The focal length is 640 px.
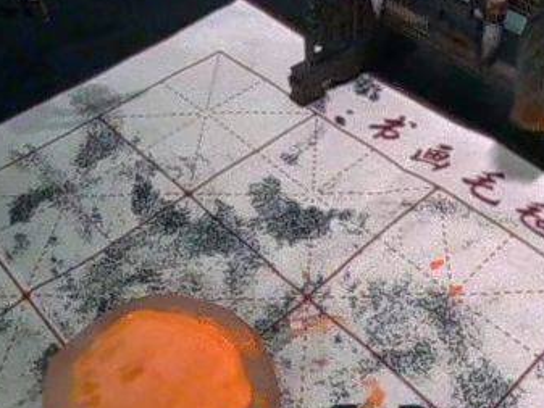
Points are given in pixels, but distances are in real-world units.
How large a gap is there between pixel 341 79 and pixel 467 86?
0.082 meters

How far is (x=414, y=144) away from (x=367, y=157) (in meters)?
0.030

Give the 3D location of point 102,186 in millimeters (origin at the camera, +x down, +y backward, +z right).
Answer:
(-10, -379, -96)

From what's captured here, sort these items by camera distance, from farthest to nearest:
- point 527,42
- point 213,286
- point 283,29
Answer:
point 283,29
point 213,286
point 527,42

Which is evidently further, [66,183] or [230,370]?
[66,183]

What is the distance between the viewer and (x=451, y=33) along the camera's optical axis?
1.115 feet

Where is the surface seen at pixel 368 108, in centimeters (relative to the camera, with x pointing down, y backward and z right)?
(-6.0, -40.0, 6.2)

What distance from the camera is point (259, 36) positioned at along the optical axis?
46.6cm

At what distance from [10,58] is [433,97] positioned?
29.9 cm

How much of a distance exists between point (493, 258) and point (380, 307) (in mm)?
64

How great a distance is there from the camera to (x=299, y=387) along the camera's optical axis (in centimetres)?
27.8

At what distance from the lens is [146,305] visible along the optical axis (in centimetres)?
30.0

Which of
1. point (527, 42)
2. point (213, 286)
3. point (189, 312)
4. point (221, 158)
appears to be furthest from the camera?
point (221, 158)

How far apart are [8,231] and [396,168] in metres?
0.216

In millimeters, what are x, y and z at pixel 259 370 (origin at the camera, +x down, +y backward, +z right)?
(70, -269, -5)

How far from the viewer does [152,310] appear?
298 mm

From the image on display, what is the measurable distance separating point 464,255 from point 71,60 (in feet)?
1.018

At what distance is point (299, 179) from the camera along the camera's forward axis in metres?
0.365

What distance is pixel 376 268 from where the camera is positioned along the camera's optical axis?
315 mm

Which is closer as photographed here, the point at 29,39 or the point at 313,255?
the point at 313,255

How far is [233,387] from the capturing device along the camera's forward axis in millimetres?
263

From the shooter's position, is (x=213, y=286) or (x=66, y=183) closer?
(x=213, y=286)

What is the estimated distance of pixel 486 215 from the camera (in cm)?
32.8
